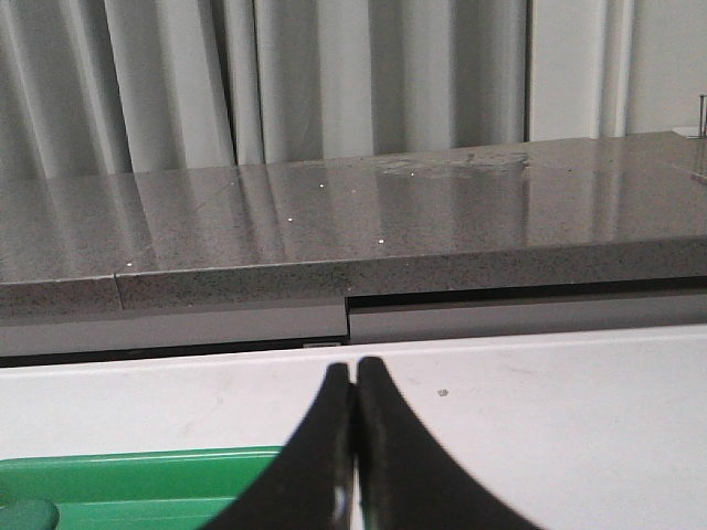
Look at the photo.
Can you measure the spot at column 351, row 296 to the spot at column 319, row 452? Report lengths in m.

0.48 m

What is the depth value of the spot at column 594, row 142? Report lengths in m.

1.02 m

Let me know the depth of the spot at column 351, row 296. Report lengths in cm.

56 cm

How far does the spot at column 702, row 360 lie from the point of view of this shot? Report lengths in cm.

49 cm

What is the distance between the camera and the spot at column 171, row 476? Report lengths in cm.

38 cm

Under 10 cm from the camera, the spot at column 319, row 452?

yes

